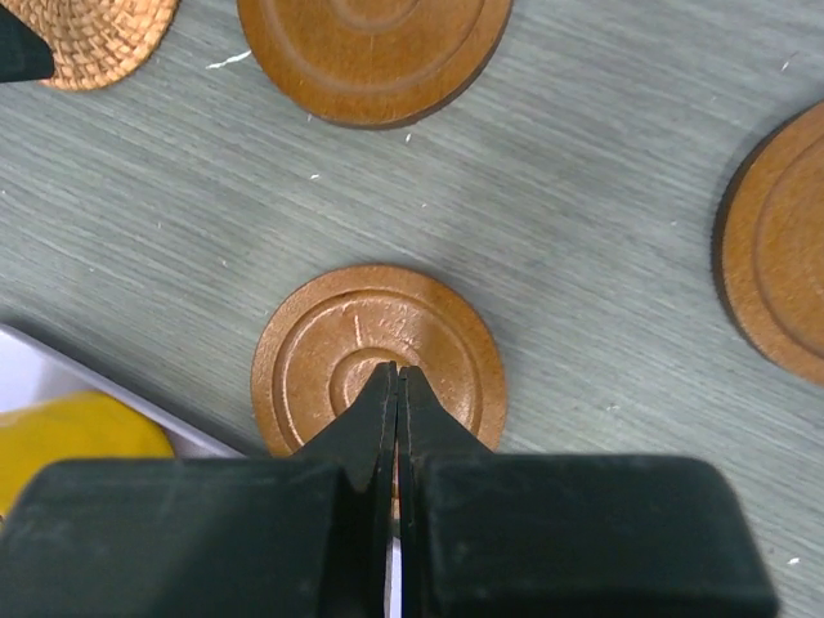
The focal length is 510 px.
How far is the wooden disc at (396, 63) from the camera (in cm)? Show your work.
Physical span ≈ 9.0 cm
Edges: (259, 63), (486, 63)
Apparent span = 486 - 259 = 227 px
Distance from the camera = focal length * physical span / apparent span = 510 * 9.0 / 227 = 20.2 cm
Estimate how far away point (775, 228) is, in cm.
17.6
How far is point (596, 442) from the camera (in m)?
0.208
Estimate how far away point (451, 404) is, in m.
0.208
